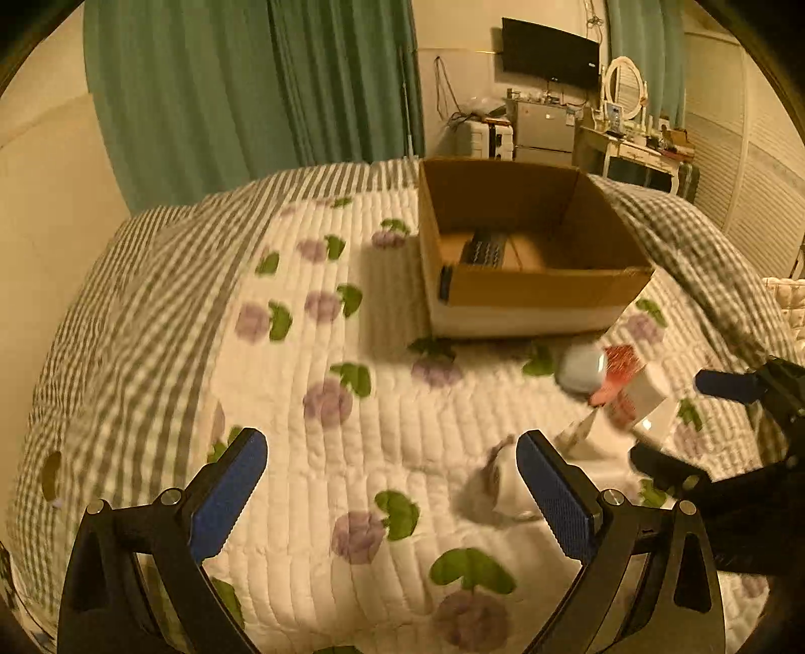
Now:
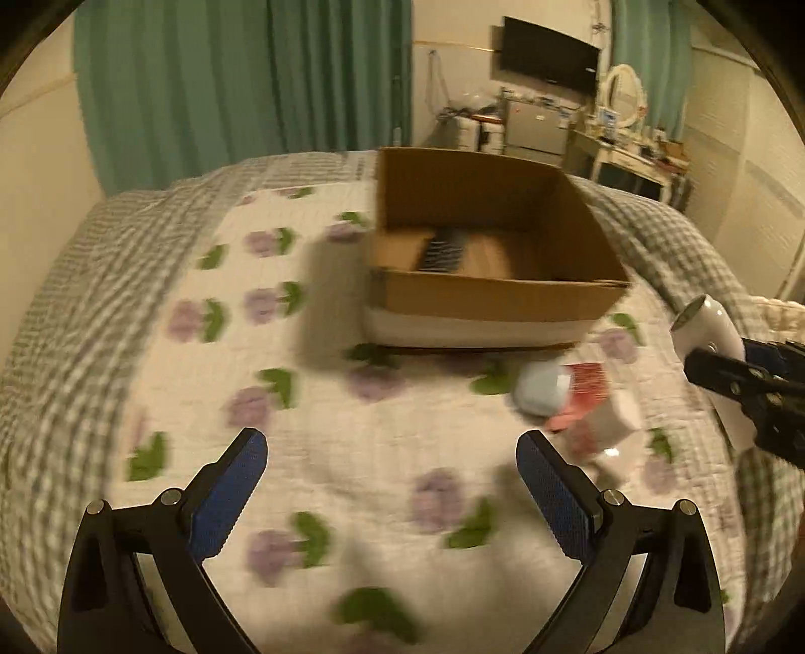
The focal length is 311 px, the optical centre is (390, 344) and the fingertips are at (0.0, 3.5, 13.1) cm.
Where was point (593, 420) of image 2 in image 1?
[628, 394]
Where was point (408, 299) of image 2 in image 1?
[465, 293]
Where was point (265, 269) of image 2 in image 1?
[320, 273]
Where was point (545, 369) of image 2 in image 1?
[583, 351]
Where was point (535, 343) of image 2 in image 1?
[573, 328]
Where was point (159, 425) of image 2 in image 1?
[236, 419]
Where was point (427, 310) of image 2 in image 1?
[483, 302]
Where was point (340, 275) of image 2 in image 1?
[391, 276]
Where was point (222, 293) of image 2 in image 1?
[284, 296]
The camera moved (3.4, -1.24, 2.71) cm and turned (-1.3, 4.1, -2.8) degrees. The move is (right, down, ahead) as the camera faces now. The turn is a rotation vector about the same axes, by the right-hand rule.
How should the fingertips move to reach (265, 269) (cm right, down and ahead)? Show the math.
In image 1: (320, 273)
Lens distortion: too large to triangulate
Depth by eye ≈ 31.7 cm
Right of the camera ≈ -13.8 cm
Down from the camera ≈ -8.3 cm
Offset = (right, down, depth) - fingertips = (-13.8, -8.3, 31.7) - (0.0, 3.5, 13.1) = (-13.8, -11.8, 18.6) cm
Is that point where the fingertips would close? no
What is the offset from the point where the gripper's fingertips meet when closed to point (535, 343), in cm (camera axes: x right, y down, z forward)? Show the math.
In image 1: (573, 328)
Lens distortion: too large to triangulate
Depth by eye ≈ 26.1 cm
Right of the camera ≈ 13.2 cm
Down from the camera ≈ -0.1 cm
Offset = (right, down, depth) - fingertips = (13.2, -0.1, 26.1) - (0.0, 3.5, 13.1) = (13.2, -3.6, 13.0) cm
Is that point where the fingertips would close? no
